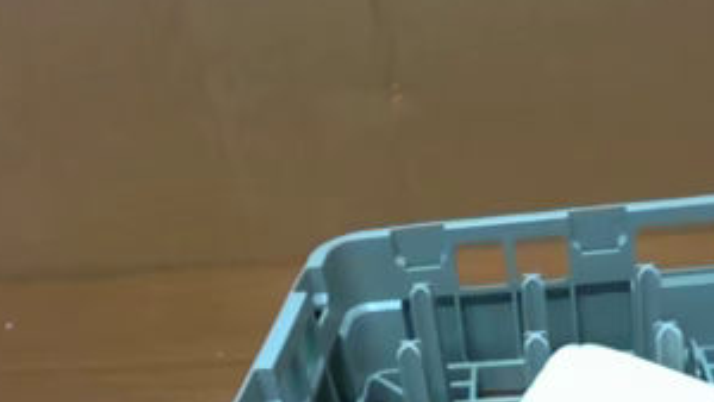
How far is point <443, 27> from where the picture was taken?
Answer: Around 57.9 cm.
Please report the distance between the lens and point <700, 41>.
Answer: Roughly 54.2 cm.
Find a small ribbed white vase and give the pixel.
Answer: I don't see the small ribbed white vase anywhere in the frame.
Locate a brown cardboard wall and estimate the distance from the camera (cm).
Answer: <372, 20>, 58.9 cm
